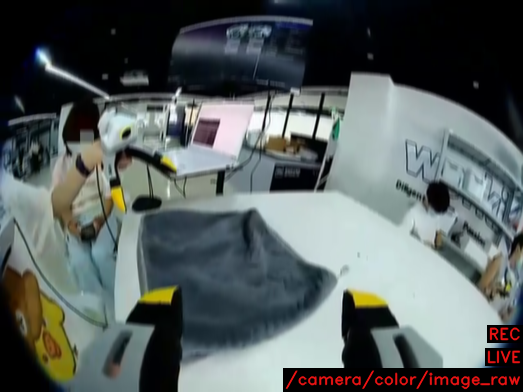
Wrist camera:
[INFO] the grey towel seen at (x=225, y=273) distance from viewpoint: 30 centimeters
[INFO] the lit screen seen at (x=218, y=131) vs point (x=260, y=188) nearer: The lit screen seen at (x=218, y=131)
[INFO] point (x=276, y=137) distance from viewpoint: 289 centimeters
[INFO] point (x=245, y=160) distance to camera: 266 centimeters
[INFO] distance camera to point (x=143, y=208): 43 centimeters
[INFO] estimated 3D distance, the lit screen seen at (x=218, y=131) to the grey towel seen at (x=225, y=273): 57 centimeters
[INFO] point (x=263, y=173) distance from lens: 242 centimeters
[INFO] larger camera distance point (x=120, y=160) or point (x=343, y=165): Point (x=343, y=165)
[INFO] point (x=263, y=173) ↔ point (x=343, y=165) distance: 139 centimeters
